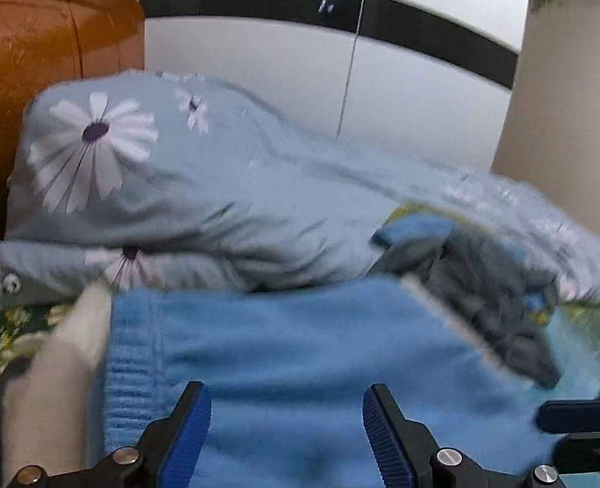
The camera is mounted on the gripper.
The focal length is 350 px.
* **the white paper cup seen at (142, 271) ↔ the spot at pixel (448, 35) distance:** not in the image
* **farther from lens, the flowered light-blue quilt seen at (177, 189) or the spot at pixel (511, 194):** the spot at pixel (511, 194)
